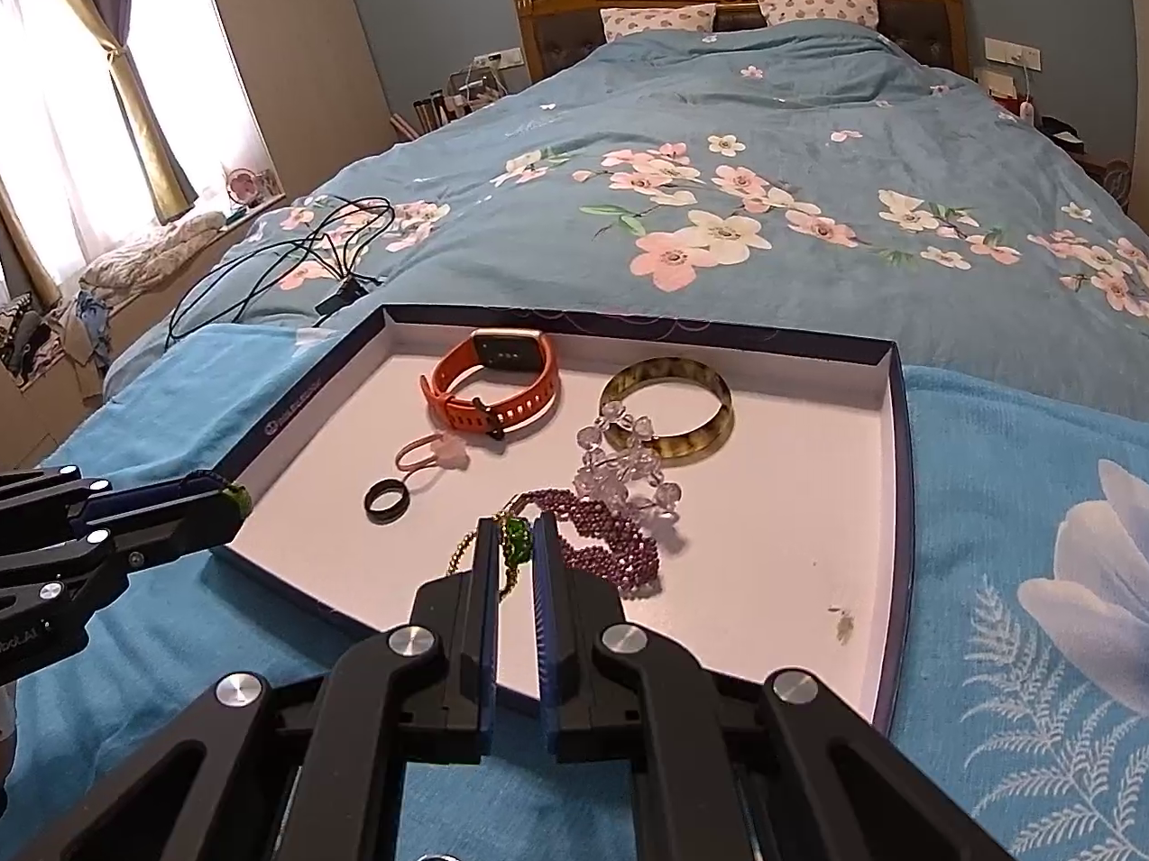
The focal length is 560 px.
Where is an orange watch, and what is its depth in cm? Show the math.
Position in the image: (505, 350)
Edge pixels: (443, 424), (548, 338)
Size in the image = √((548 − 443)² + (424 − 338)²) = 136 px
Physical size ≈ 6.8 cm
Depth = focal length × physical size ÷ size in the image = 560 × 6.8 ÷ 136 = 28.0 cm
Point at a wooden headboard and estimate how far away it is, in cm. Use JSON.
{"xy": [565, 32], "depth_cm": 188.6}
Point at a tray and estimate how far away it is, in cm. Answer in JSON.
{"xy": [790, 554], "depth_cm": 17.8}
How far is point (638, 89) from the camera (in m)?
1.171
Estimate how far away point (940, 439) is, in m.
0.187
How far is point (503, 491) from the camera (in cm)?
23.9
